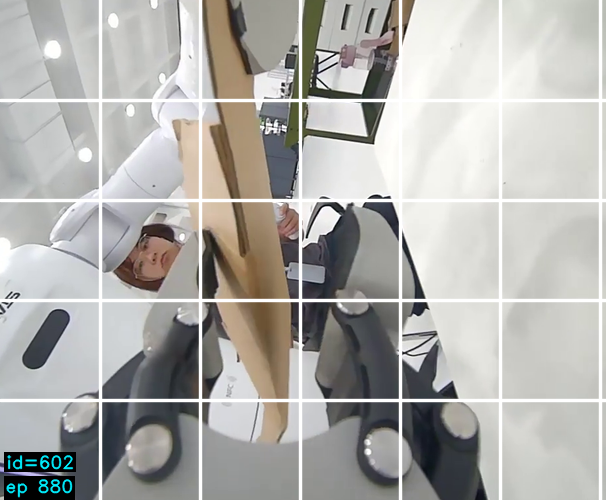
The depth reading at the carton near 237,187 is 10 centimeters.
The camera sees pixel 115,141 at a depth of 524 centimeters.
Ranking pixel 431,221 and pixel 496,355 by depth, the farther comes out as pixel 431,221.
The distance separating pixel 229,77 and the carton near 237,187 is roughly 4 centimeters.
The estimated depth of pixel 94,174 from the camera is 497 centimeters.
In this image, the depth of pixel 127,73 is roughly 509 centimeters.
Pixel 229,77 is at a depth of 10 centimeters.
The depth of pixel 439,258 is 40 centimeters.
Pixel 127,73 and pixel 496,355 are 668 centimeters apart.
